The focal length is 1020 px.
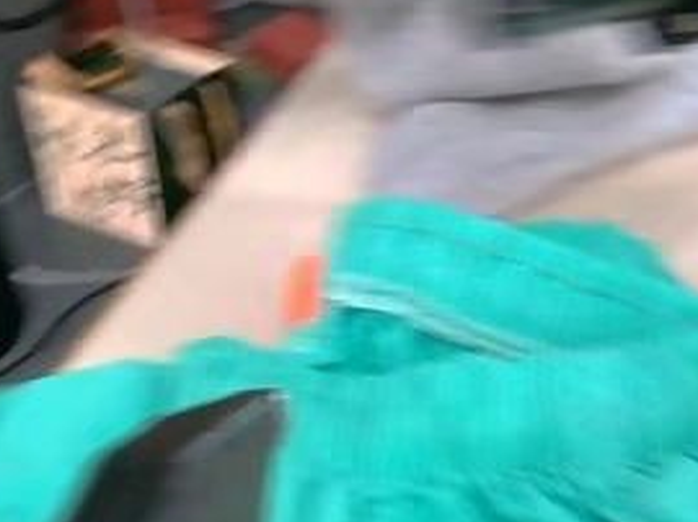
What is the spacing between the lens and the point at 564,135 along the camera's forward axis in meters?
0.370

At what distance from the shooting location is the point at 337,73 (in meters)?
0.422

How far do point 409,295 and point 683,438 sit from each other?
0.237 feet

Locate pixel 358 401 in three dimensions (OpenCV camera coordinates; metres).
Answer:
(0.002, 0.033, 0.233)

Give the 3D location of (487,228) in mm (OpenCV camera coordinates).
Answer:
(34, -8, 248)

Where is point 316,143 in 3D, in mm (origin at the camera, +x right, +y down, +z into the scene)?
(-11, -43, 380)

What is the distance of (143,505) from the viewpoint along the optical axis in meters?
0.074

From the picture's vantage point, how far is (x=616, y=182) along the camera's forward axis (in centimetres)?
36.4

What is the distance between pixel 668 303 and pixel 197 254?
0.515ft

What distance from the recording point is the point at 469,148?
366 mm

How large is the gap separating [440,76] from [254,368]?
0.182m

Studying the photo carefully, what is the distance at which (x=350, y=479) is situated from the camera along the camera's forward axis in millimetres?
221

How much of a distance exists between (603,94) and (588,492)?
0.223m

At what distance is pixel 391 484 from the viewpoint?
21.9cm

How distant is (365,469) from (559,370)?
0.049 meters

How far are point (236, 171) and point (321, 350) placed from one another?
135mm

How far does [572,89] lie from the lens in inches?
15.67

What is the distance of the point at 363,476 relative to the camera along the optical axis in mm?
221
